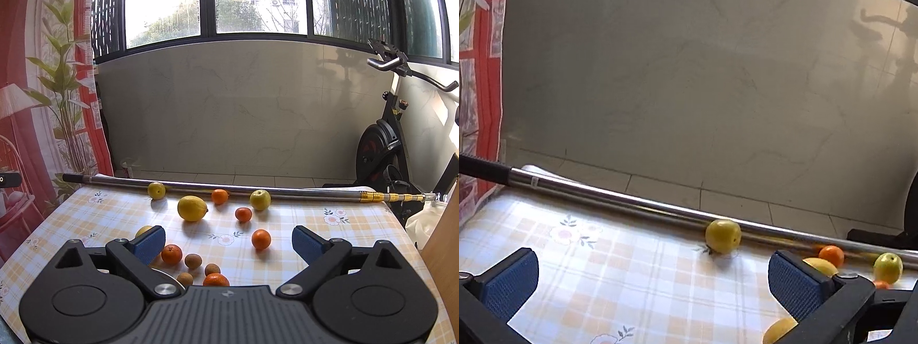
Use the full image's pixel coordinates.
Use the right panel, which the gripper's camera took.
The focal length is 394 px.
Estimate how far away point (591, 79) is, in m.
1.506
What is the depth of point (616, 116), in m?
1.563
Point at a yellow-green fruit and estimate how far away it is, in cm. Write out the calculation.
Pixel: (723, 237)
Edges: (704, 237), (741, 237)
Apparent size = 741 - 704 = 37 px
Physical size ≈ 5.1 cm
Depth = focal length × physical size / apparent size = 394 × 5.1 / 37 = 54.3 cm
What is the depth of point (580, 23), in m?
1.418
